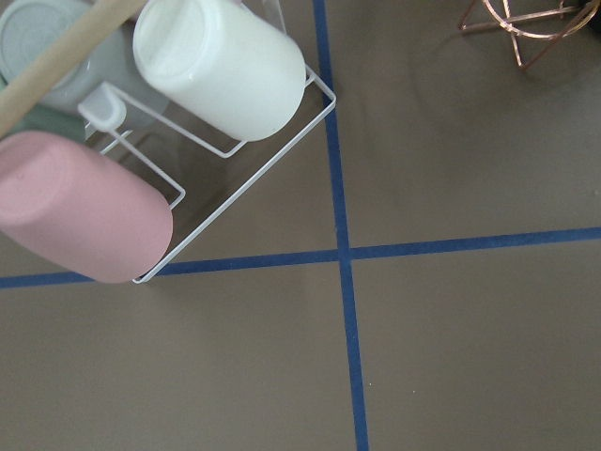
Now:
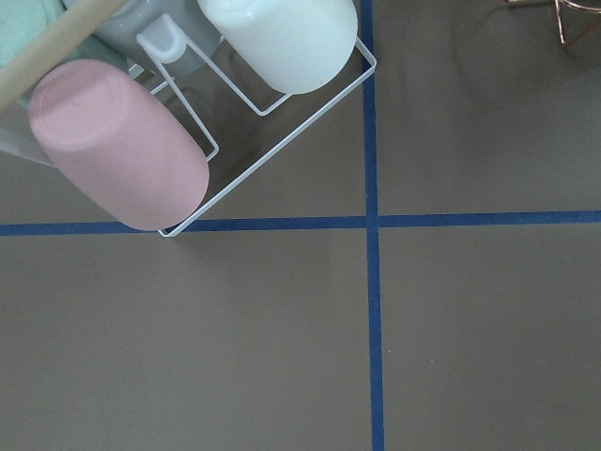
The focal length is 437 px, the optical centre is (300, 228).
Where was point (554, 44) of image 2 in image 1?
[512, 67]
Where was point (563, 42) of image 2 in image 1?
[521, 65]
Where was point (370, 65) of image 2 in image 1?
[330, 100]
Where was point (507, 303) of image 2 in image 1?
[484, 328]
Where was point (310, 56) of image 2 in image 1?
[258, 107]
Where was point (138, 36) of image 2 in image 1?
[79, 105]
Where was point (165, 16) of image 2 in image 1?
[105, 84]
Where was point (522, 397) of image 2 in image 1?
[507, 424]
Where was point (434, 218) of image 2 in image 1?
[405, 248]
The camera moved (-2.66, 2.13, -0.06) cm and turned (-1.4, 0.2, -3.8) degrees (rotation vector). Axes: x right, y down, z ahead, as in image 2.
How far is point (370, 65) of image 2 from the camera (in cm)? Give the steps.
In image 1: (330, 100)
Lens distortion: small
Corrected for the turn = (330, 100) rotated by (1.4, -0.2, 3.8) degrees = (338, 91)
Disparity in x = 338 - 370 = -32 px
Pixels from centre = 338 - 300 = 38 px
Depth = (focal length * move right - pixels from centre * move ahead) / disparity = (437 * (-2.66) - 38 * (-0.06)) / (-32) = (-1162.42 - (-2.28)) / (-32) = -1160.14 / (-32) = 36.3 cm
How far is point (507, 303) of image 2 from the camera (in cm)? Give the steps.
In image 1: (484, 328)
Lens distortion: small
Corrected for the turn = (484, 328) rotated by (1.4, -0.2, 3.8) degrees = (475, 329)
Disparity in x = 475 - 507 = -32 px
Pixels from centre = 475 - 300 = 175 px
Depth = (focal length * move right - pixels from centre * move ahead) / disparity = (437 * (-2.66) - 175 * (-0.06)) / (-32) = (-1162.42 - (-10.5)) / (-32) = -1151.92 / (-32) = 36.0 cm
